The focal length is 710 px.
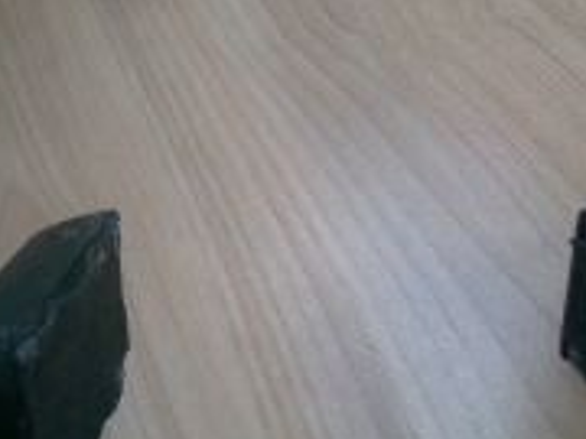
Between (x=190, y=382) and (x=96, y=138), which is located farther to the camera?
(x=96, y=138)

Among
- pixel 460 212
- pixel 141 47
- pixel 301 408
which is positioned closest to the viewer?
pixel 301 408

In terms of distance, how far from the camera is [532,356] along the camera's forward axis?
0.588ft

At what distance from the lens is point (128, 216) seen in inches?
8.69

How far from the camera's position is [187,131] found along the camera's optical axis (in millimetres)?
237

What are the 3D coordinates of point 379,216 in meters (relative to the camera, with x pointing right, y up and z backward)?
(0.025, 0.001, -0.209)

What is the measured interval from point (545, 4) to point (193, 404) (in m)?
0.182

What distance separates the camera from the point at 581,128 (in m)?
0.218

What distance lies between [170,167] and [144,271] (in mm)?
39

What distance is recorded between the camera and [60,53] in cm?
26.9

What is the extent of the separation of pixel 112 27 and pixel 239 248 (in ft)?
0.387

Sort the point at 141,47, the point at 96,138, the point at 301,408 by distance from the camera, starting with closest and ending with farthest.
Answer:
the point at 301,408 → the point at 96,138 → the point at 141,47

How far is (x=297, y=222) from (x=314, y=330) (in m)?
0.036

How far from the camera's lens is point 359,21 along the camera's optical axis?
0.257 metres

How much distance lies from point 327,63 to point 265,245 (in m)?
0.076

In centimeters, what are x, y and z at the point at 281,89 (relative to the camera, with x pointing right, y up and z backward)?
(-0.4, 4.5, -24.3)

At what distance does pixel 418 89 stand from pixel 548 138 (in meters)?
0.045

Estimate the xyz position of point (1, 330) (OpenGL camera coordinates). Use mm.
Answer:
(-29, -11, -71)

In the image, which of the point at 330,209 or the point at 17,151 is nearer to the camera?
the point at 330,209

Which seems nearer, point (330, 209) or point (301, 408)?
point (301, 408)

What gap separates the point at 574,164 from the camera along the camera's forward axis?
0.689ft

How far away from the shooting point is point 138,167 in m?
0.232

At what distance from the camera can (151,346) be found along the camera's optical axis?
19.4 cm
